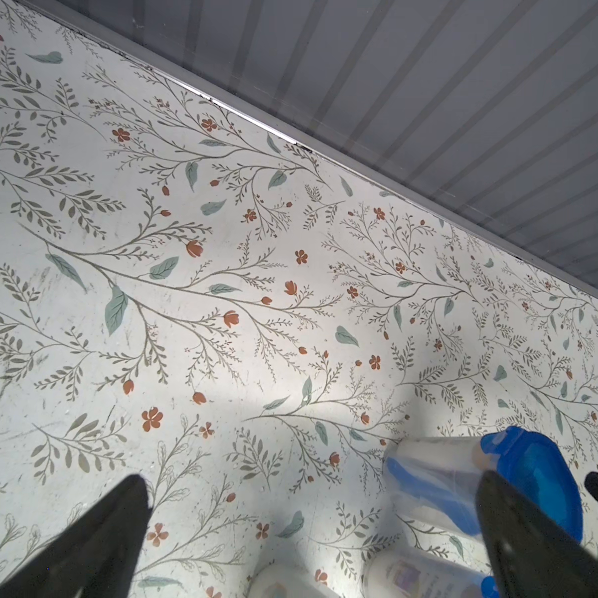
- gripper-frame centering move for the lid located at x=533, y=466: right: 16.0 centimeters and down: 11.6 centimeters
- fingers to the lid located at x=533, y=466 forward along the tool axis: 9.8 centimeters
